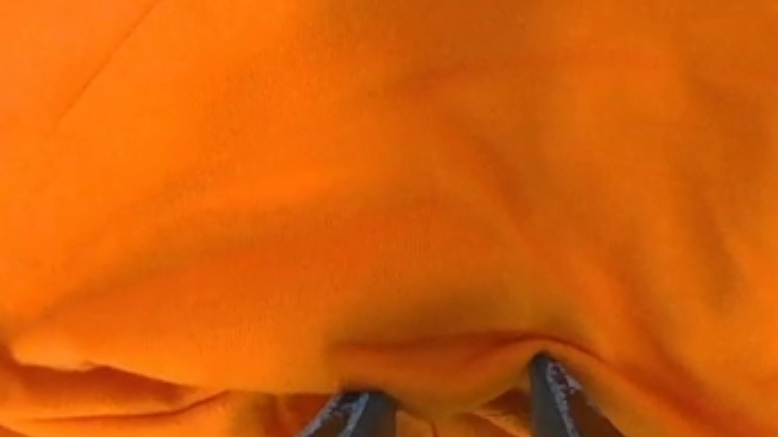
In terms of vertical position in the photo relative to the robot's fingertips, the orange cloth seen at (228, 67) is further up.
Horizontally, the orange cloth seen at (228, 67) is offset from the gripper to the left.
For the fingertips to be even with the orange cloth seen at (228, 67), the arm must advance 1.9 centimetres.
